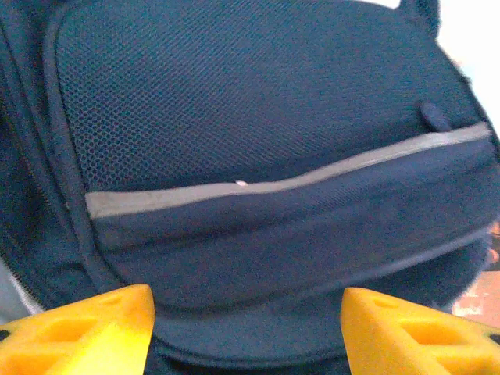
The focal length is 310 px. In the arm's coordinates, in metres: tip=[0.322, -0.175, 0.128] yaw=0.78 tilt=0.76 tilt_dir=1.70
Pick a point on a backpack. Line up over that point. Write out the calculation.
Backpack: pixel (247, 158)
Where the gripper would land: (186, 277)
Gap right in the picture ≈ 0.030 m
Gap up in the picture ≈ 0.059 m
Picture right, in the arm's axes = (cos(yaw), sin(yaw)) = (cos(0.78), sin(0.78)) = (0.711, 0.703)
Picture up, in the arm's axes = (-sin(yaw), cos(yaw)) = (-0.703, 0.711)
Move = gap right · picture right + gap up · picture up = 0.030 · (0.711, 0.703) + 0.059 · (-0.703, 0.711) = (-0.020, 0.063) m
New position = tip + move = (0.322, -0.175) + (-0.020, 0.063) = (0.302, -0.112) m
Distance to move = √((-0.020)² + 0.063²) = 0.066 m
Lined up already (within 0.02 m)? 0.066 ≥ 0.02, so no
